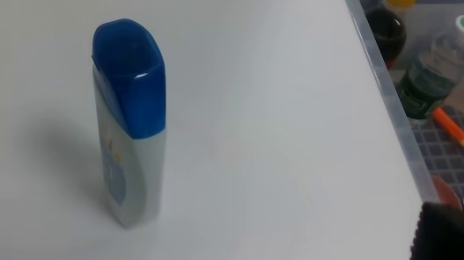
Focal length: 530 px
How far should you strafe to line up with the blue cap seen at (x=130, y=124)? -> left by 1.0 inches
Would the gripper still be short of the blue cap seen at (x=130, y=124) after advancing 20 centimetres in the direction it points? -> no
